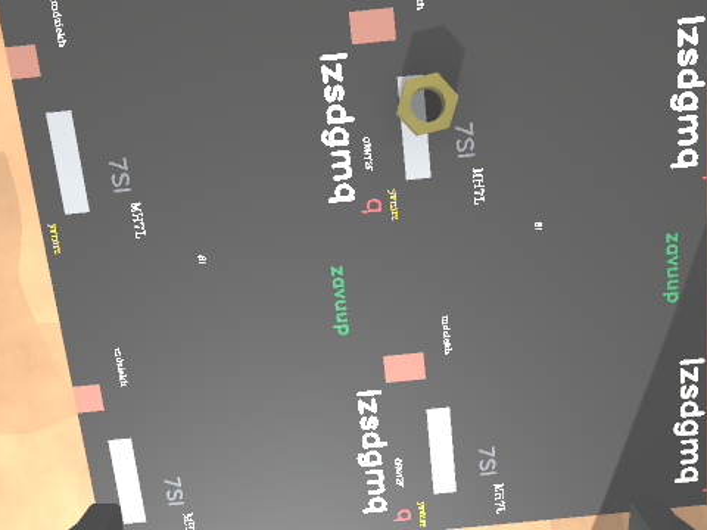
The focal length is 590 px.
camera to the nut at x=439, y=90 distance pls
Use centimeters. 34.4 cm or so.
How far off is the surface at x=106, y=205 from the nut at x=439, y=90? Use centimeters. Roughly 21.7 cm in a straight line.
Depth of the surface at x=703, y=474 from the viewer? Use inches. The surface at x=703, y=474 sits about 15.8 in away.
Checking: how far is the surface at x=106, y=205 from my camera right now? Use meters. Roughly 0.375 m.
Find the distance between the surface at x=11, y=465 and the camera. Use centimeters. 40.9 cm, roughly.
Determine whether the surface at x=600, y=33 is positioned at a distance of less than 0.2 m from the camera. nope
